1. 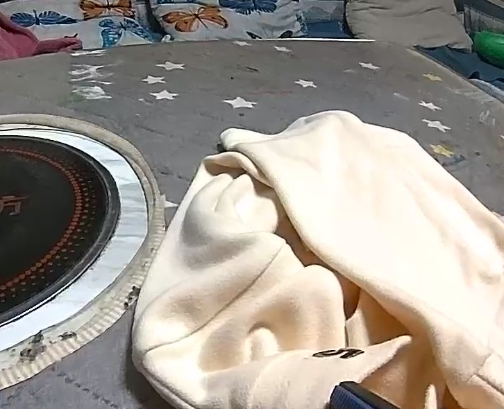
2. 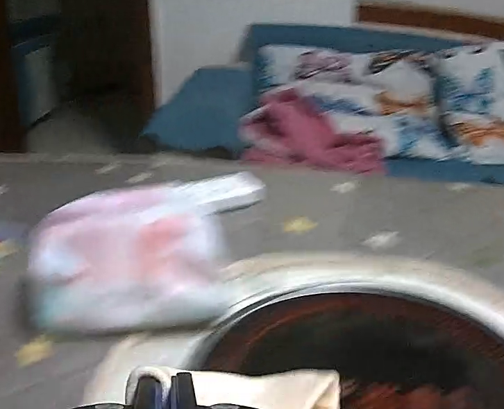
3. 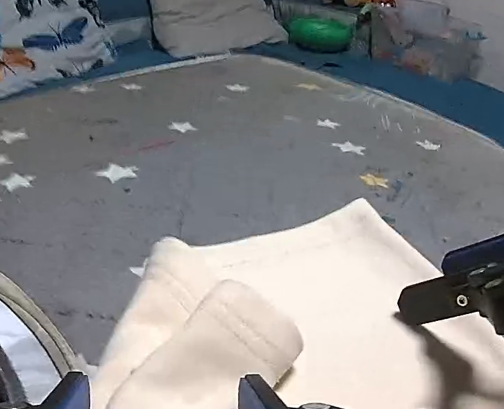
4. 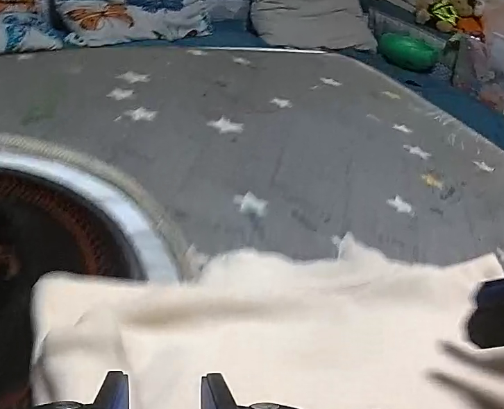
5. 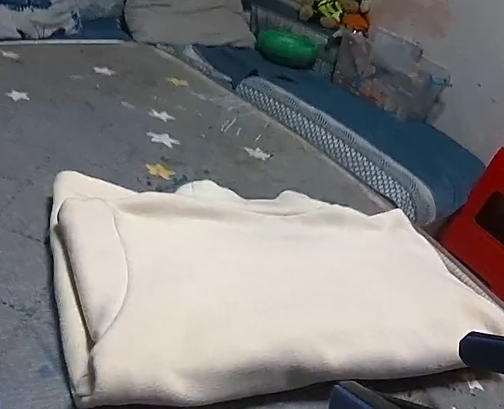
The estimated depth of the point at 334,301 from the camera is 267 mm.
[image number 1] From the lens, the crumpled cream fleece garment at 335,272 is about 232 mm away.
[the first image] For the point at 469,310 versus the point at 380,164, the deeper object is the point at 380,164.
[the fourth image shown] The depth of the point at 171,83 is 494 mm.
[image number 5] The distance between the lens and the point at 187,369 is 200 mm.
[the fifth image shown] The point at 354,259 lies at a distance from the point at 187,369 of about 152 mm.
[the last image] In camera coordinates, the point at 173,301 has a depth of 230 mm.
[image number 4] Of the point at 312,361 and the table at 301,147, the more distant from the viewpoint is the table at 301,147.
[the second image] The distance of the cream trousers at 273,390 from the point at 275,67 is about 1659 mm.
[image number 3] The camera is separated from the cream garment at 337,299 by 244 mm.
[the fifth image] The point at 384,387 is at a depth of 264 mm.
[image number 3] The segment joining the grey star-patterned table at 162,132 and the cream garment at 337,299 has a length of 239 mm.
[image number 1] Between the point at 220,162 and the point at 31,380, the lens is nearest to the point at 31,380.
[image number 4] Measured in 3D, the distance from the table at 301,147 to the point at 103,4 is 1495 mm.
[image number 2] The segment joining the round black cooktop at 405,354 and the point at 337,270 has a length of 98 mm.
